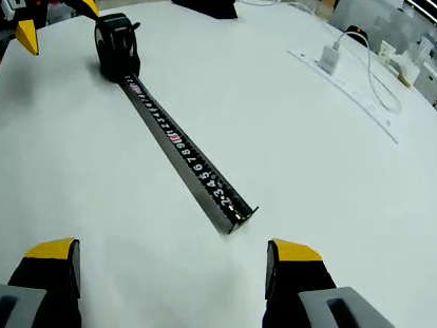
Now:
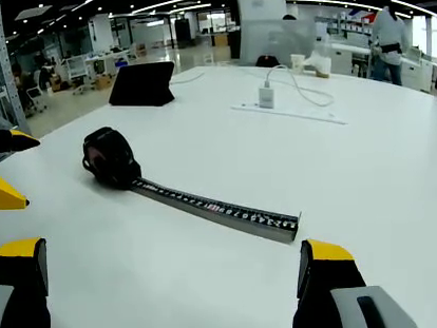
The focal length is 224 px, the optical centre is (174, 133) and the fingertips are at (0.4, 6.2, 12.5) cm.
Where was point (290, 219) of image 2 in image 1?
[243, 206]
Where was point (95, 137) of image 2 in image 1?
[104, 19]
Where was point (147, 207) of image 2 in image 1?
[120, 105]
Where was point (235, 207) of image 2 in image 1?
[197, 151]
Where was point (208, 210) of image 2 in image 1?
[168, 138]
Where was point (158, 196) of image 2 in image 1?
[135, 99]
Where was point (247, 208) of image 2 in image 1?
[207, 161]
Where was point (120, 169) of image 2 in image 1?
[118, 58]
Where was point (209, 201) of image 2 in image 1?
[177, 130]
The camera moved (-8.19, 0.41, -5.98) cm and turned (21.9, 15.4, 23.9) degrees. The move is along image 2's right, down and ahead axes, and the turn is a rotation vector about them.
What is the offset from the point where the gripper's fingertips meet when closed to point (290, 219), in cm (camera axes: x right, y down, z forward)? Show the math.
Match in image 1: (243, 206)
Lens distortion: too large to triangulate
Depth ≈ 20.5 cm
Right of the camera ≈ 12.6 cm
Down from the camera ≈ 9.3 cm
From the fingertips = (right, down, depth) - fingertips = (12.6, 9.3, 20.5) - (0.4, 6.2, 12.5) = (12.2, 3.1, 8.0) cm
Would closing now pinch that exact spot? no
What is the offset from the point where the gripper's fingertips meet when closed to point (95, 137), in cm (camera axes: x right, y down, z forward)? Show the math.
Match in image 1: (104, 19)
Lens distortion: too large to triangulate
Depth ≈ 31.2 cm
Right of the camera ≈ -11.5 cm
Down from the camera ≈ 0.7 cm
From the fingertips = (right, down, depth) - fingertips = (-11.5, 0.7, 31.2) - (0.4, 6.2, 12.5) = (-11.9, -5.5, 18.7) cm
Would closing now pinch that exact spot? no
